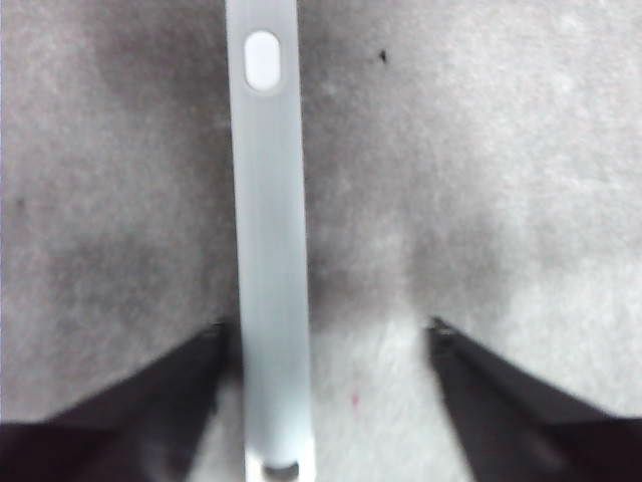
Q: The grey handle located at (268,252): nearer than 5 centimetres to the end effector's fingertips? Answer yes or no.
A: yes
